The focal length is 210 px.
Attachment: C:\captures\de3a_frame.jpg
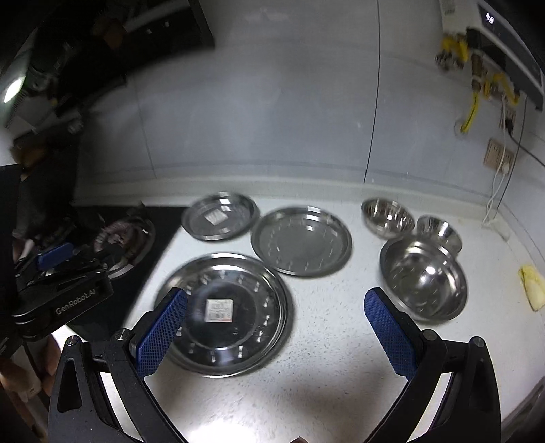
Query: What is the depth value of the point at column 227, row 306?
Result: about 11.4 in
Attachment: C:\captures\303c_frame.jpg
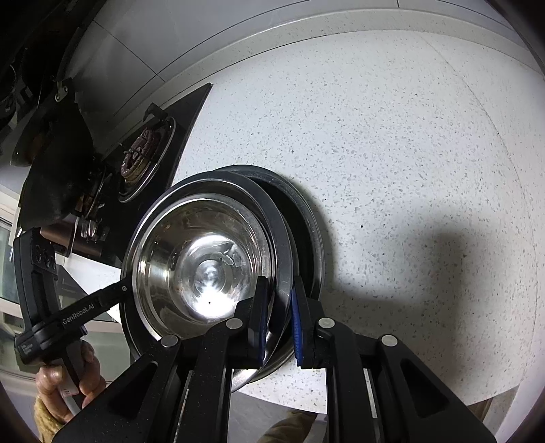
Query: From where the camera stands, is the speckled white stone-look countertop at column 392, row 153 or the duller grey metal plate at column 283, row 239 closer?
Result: the duller grey metal plate
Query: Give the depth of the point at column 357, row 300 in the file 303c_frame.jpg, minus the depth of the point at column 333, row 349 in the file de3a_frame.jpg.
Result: -4.2 in
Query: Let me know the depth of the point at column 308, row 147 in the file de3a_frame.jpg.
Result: about 17.3 in
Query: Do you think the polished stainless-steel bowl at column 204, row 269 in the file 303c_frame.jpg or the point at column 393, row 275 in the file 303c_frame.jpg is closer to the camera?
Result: the point at column 393, row 275 in the file 303c_frame.jpg
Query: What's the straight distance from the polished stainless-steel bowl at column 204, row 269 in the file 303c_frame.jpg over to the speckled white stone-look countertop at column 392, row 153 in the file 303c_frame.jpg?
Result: about 7.7 in
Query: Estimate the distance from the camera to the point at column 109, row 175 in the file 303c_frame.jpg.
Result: about 18.7 in
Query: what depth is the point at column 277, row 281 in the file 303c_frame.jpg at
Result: about 4.6 in
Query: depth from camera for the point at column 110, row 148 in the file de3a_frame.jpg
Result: about 19.3 in
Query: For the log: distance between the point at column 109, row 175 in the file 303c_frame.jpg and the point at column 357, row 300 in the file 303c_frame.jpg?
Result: about 27.3 in
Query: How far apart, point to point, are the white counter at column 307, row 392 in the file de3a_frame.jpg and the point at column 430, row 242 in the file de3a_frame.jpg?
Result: about 13.3 in
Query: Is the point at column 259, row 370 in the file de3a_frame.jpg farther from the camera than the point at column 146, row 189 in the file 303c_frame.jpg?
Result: no
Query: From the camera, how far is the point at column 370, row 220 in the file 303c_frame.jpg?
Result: about 5.6 in
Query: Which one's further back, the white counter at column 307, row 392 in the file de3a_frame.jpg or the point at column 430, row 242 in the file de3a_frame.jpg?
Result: the point at column 430, row 242 in the file de3a_frame.jpg
